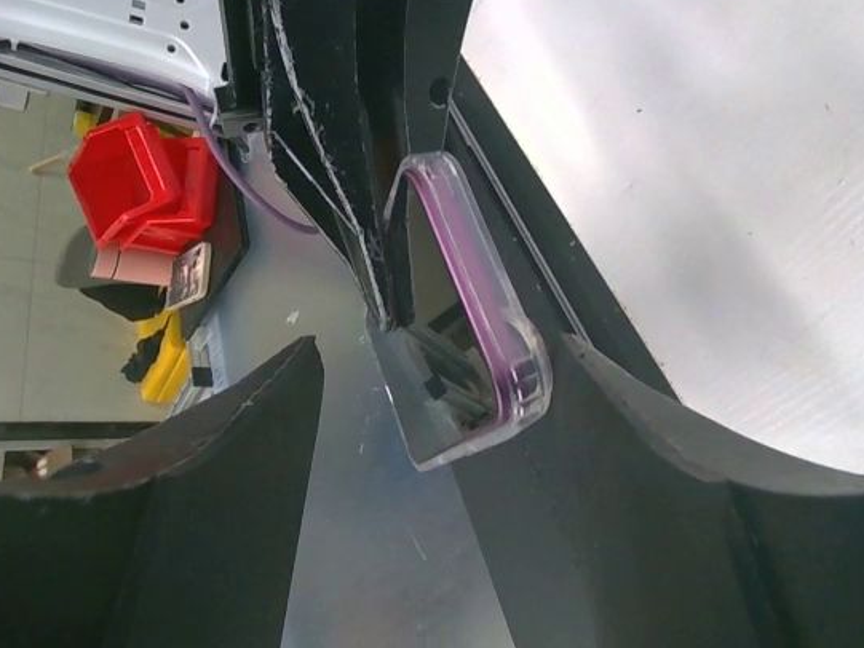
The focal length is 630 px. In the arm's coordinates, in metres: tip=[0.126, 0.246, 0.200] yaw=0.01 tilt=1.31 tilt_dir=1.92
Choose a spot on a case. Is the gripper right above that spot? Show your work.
Case: pixel (481, 291)
Spot straight below the gripper: (469, 352)
Offset right in the image: about 0.009 m
Offset up in the image: about 0.013 m
Image right, in the arm's axes = (cos(yaw), sin(yaw)) = (cos(0.01), sin(0.01)) = (1.000, 0.010)
Image up, in the arm's axes = (-sin(yaw), cos(yaw)) = (-0.010, 1.000)
Move = offset right * image right + offset up * image up = 0.009 * (1.000, 0.010) + 0.013 * (-0.010, 1.000) = (0.009, 0.013) m
New position = tip + move = (0.126, 0.246) + (0.009, 0.013) = (0.135, 0.259) m
Length of the move = sqrt(0.009^2 + 0.013^2) = 0.016 m
Lined up (within 0.02 m)? 0.016 < 0.02, so yes
